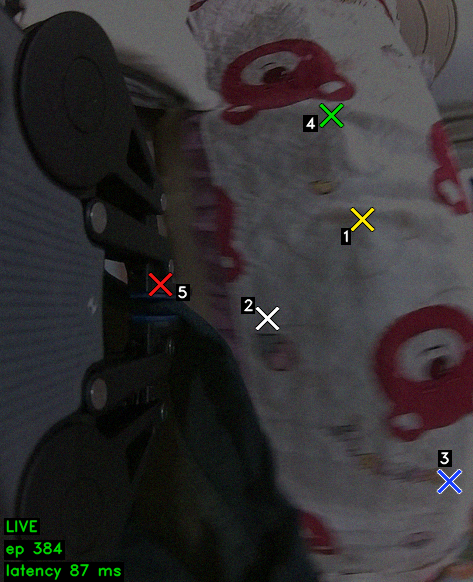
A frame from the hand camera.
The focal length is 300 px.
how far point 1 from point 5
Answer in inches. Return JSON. {"value_in": 15.9}
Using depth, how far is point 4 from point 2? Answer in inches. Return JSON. {"value_in": 14.3}
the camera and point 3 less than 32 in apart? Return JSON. {"value": true}
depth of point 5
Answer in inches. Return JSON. {"value_in": 4.2}
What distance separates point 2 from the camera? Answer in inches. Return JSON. {"value_in": 20.1}
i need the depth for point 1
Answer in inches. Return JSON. {"value_in": 16.9}
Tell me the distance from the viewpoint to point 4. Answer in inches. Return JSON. {"value_in": 16.7}
